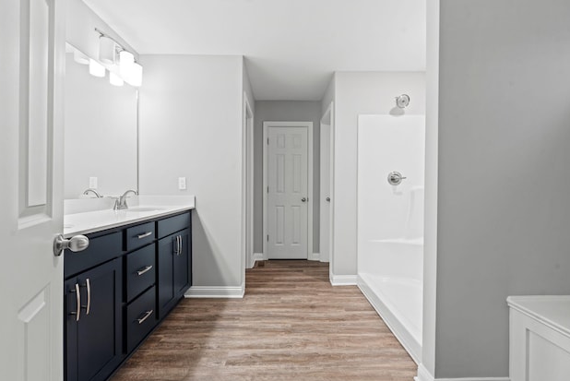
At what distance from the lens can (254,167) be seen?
539 centimetres

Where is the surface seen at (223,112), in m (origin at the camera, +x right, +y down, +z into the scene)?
(-0.59, -0.76, 3.55)

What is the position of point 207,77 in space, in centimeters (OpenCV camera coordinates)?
(-75, -109, 355)

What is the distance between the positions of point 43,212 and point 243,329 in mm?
2057

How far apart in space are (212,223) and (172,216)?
2.10 ft

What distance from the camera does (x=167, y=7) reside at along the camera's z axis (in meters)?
2.61

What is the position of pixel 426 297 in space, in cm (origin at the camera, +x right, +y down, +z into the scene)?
(73, 55, 190)

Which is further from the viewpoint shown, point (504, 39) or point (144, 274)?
point (144, 274)

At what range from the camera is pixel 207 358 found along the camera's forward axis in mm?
2257

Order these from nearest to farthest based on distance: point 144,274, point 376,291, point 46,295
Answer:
point 46,295 → point 144,274 → point 376,291

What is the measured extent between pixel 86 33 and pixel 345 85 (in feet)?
8.11

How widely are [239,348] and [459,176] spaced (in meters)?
1.71

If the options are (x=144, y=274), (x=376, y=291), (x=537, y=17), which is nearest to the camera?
(x=537, y=17)

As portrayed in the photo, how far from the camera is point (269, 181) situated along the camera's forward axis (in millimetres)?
5415

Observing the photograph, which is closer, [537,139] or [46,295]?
[46,295]

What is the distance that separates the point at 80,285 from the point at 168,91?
7.93 feet

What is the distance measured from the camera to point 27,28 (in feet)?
2.71

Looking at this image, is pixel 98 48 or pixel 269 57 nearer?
pixel 98 48

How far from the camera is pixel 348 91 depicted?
3.96 metres

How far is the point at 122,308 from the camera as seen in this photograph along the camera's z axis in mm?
2044

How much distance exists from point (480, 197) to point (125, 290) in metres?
1.96

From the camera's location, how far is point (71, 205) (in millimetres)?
2451

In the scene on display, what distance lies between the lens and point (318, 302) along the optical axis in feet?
11.2
